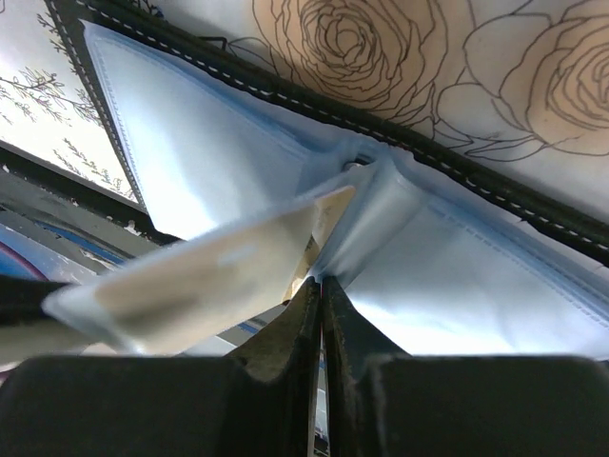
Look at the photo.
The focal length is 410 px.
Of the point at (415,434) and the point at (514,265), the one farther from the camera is the point at (514,265).
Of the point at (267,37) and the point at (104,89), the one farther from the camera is the point at (104,89).
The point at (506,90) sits 7cm from the camera.
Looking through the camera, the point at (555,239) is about 8cm away.
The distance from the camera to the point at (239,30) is 8cm.
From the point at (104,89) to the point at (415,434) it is 11cm.
